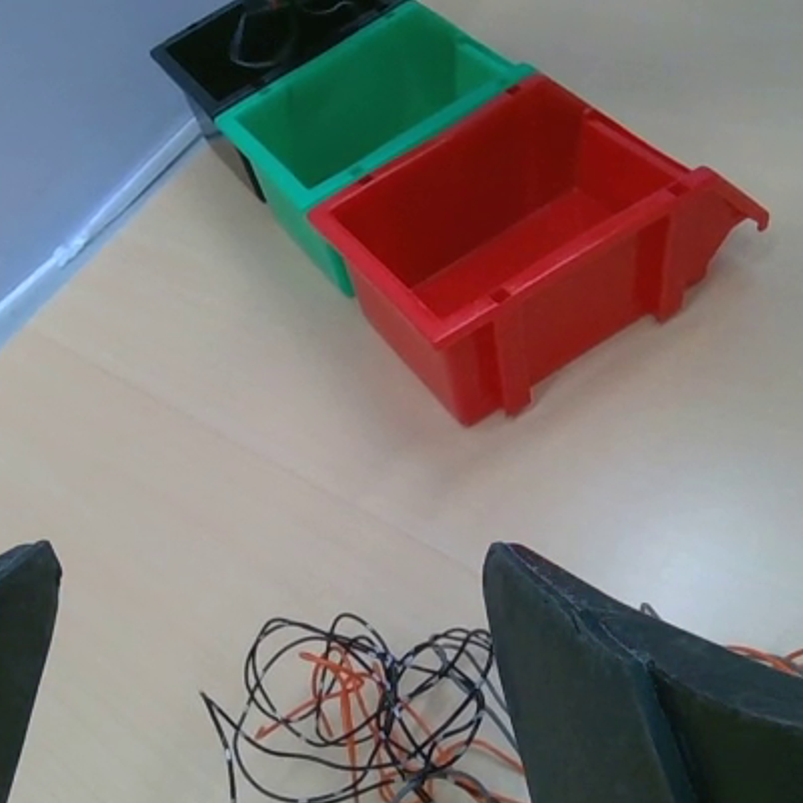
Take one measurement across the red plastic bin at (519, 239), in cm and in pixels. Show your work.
True size ≈ 13.1 cm
Opposite edges: (472, 115), (610, 334)
Apparent size = sqrt((610 - 472)^2 + (334 - 115)^2) = 259 px
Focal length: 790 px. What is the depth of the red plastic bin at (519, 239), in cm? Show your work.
Distance from the camera = focal length * true size / apparent size = 790 * 13.1 / 259 = 40.0 cm
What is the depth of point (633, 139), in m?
0.396
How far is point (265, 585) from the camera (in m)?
0.376
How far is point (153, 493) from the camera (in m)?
0.428
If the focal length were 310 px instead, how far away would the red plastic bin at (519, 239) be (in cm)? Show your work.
Distance from the camera = focal length * true size / apparent size = 310 * 13.1 / 259 = 15.7 cm
